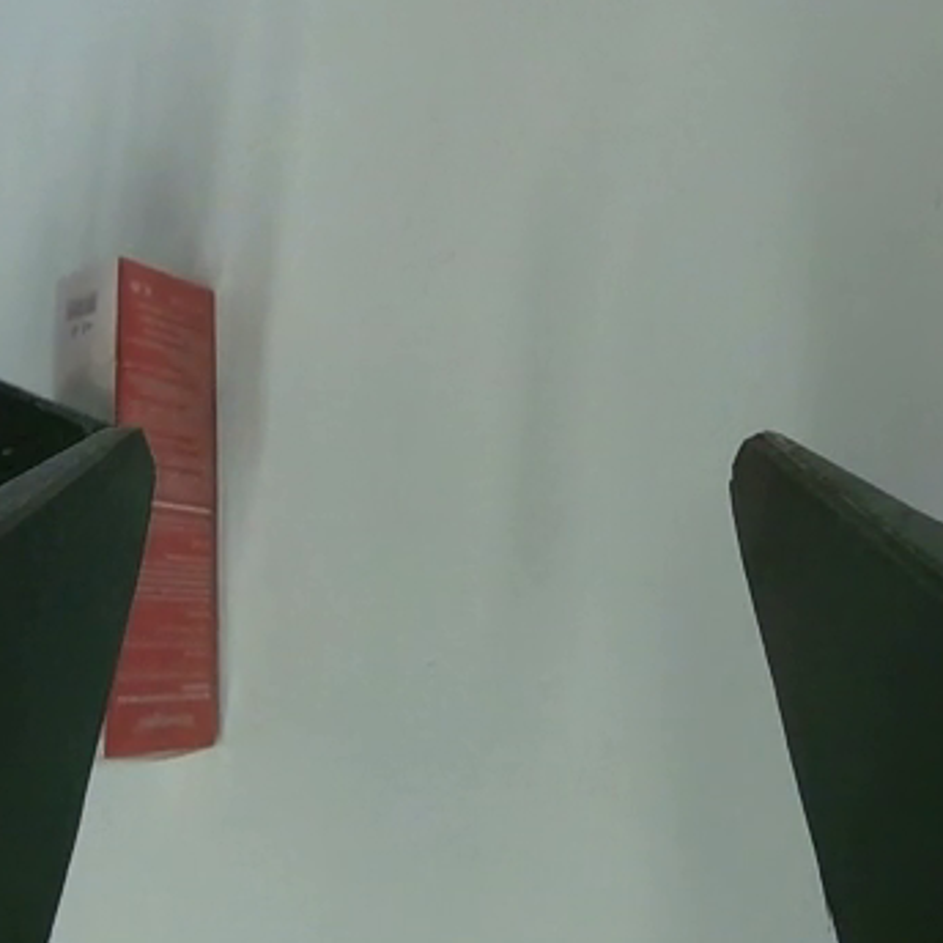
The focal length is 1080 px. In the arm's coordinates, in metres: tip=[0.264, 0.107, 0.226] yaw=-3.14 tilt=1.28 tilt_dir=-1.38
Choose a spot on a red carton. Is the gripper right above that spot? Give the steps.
Red carton: at (135, 324)
Spot straight below the gripper: (841, 582)
Offset right in the image: about -0.256 m
Offset up in the image: about 0.115 m
Image right, in the arm's axes = (cos(yaw), sin(yaw)) = (cos(-3.14), sin(-3.14)) = (-1.000, -0.002)
Image up, in the arm's axes = (-sin(yaw), cos(yaw)) = (0.002, -1.000)
Move = offset right * image right + offset up * image up = -0.256 * (-1.000, -0.002) + 0.115 * (0.002, -1.000) = (0.256, -0.114) m
Goal = tip + move = (0.264, 0.107) + (0.256, -0.114) = (0.520, -0.007) m
Length of the move = sqrt(0.256^2 + (-0.114)^2) = 0.280 m
Lined up (within 0.02 m)? 0.280 >= 0.02, so no
